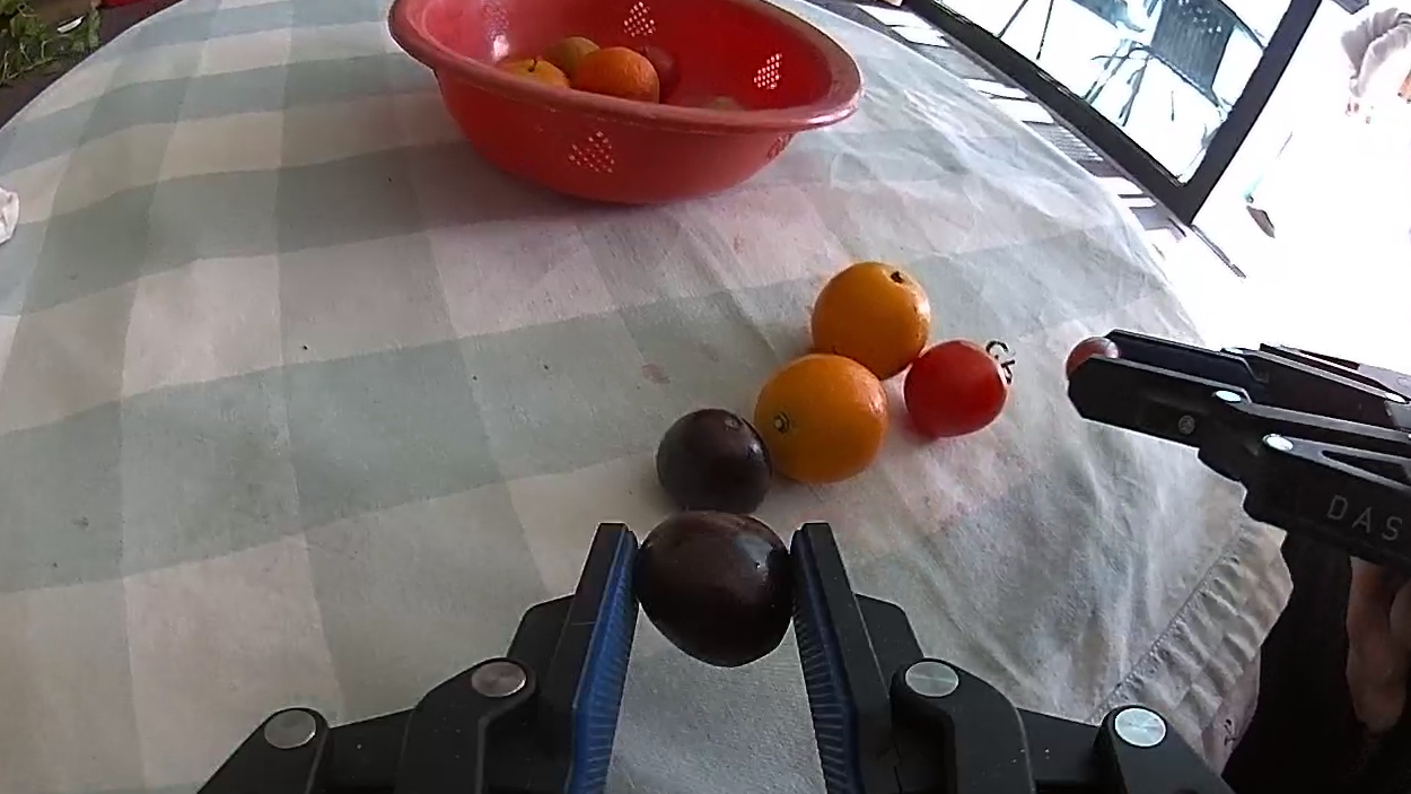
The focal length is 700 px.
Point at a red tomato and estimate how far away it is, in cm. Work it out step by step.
Location: (952, 389)
Edge pixels: (957, 340), (957, 437)
Span in the image = 437 − 340 = 97 px
Physical span ≈ 3.1 cm
Depth = focal length × physical span / span in the image = 700 × 3.1 / 97 = 22.4 cm
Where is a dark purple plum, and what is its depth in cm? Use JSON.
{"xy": [715, 586], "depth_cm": 10.6}
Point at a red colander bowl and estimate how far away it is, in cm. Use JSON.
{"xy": [622, 144], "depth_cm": 21.6}
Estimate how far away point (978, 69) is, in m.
2.155
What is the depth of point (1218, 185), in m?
1.687
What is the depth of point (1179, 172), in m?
1.864
